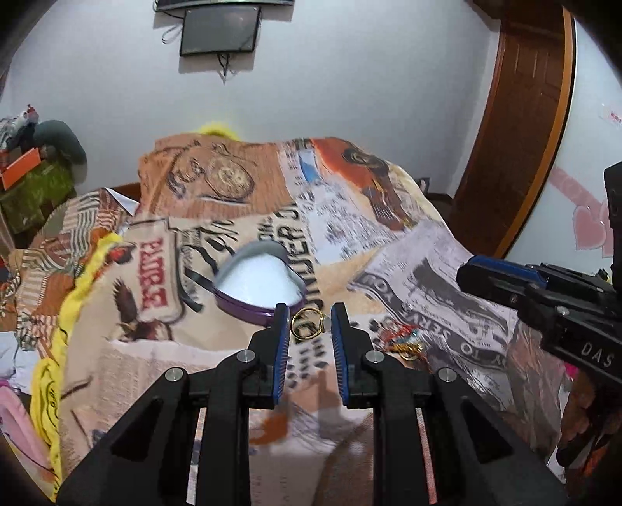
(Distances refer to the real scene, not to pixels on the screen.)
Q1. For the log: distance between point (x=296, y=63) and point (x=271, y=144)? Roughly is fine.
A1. 715 mm

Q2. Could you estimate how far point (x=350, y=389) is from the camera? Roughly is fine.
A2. 67 mm

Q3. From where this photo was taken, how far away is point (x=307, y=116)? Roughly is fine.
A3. 1285 mm

